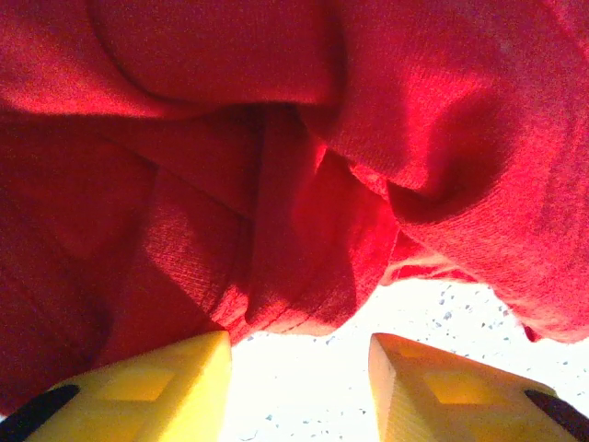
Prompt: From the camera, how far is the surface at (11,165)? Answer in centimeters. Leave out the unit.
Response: 7.4

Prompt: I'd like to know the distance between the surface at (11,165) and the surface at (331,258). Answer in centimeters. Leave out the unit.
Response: 7.1

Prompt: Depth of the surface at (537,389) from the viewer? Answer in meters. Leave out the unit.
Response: 0.063

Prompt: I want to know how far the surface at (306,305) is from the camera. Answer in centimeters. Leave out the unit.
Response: 7.8

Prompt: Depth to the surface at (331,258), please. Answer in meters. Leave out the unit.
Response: 0.081

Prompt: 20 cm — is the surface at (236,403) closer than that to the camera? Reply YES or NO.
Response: YES

